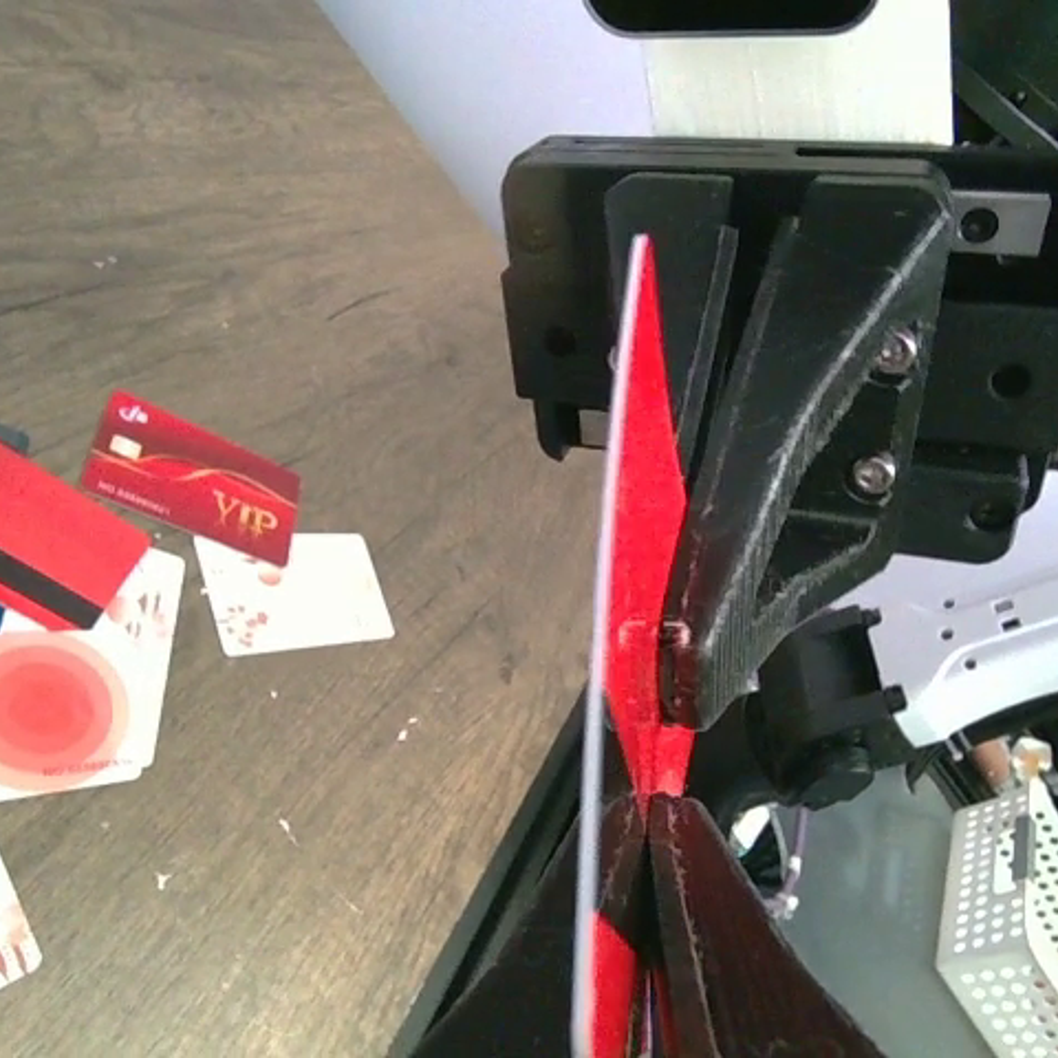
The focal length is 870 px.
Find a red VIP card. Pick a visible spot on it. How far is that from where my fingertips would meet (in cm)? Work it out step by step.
Where the fingertips would meet: pixel (642, 851), depth ≈ 9.5 cm
Red VIP card: pixel (188, 474), depth ≈ 36.1 cm
Forward = object depth − fingertip depth = 36.1 − 9.5 = 26.6 cm
Right of the fingertips ≈ -18.9 cm
Down from the fingertips ≈ -6.1 cm
Total distance = √(forward² + right² + down²) = √(26.6² + (-18.9)² + (-6.1)²) = 33.2 cm
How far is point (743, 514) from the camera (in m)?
0.096
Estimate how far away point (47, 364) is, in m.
0.334
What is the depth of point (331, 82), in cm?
59.5
